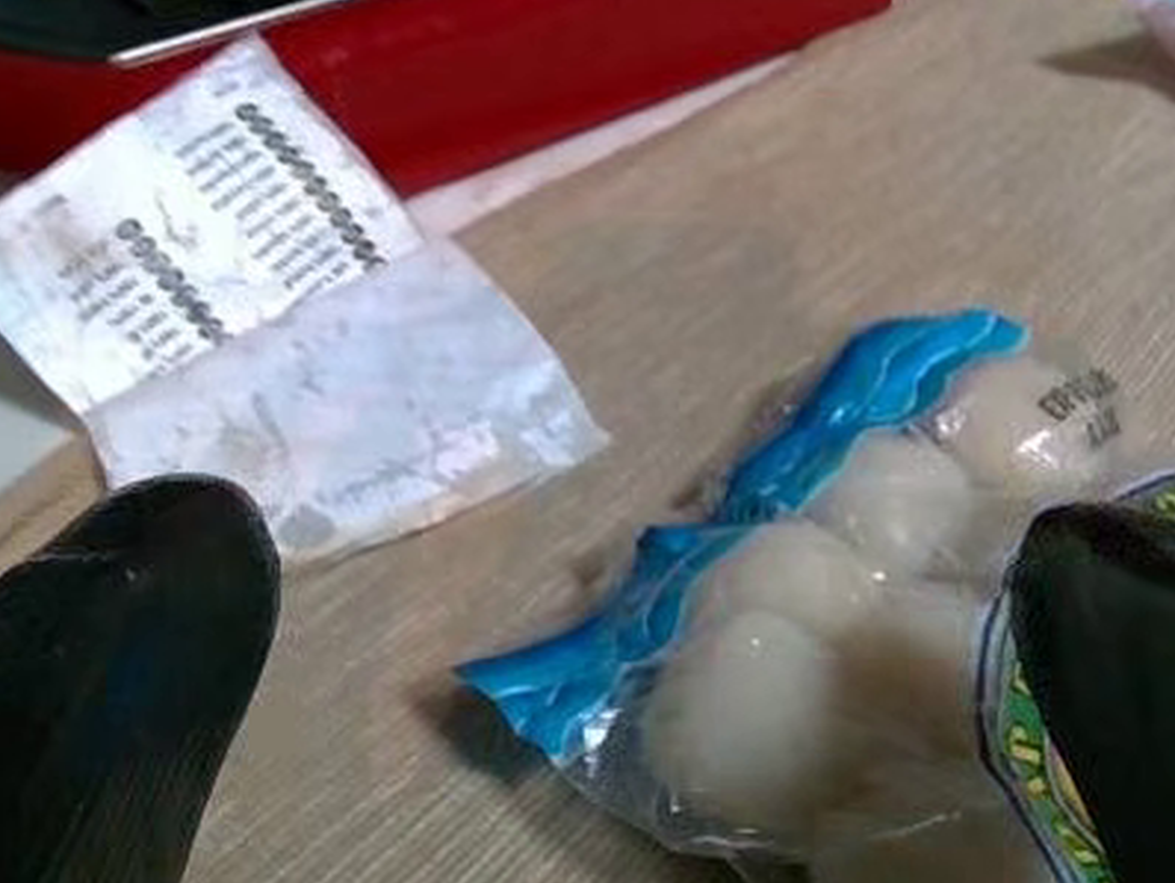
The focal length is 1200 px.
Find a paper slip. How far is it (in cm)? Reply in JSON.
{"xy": [219, 202], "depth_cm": 22.3}
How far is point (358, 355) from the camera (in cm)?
20.9
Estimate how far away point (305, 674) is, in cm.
16.5
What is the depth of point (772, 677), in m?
0.133
